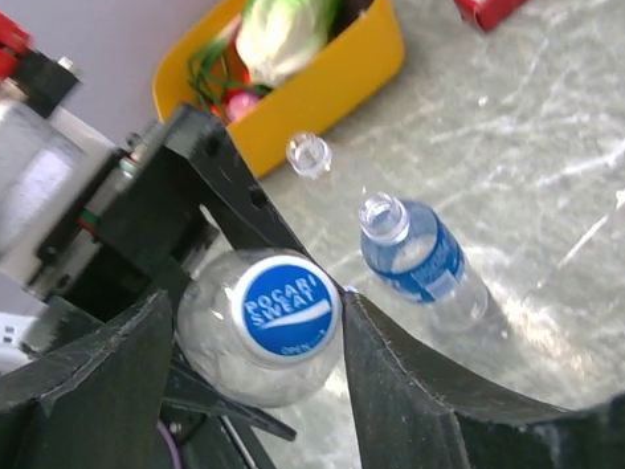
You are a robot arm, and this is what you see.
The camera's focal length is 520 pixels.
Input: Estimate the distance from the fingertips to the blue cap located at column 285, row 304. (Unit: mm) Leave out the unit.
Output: 13
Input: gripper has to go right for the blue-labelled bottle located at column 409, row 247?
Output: Yes.
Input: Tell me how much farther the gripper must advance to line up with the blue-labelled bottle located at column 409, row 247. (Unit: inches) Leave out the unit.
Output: 5.8
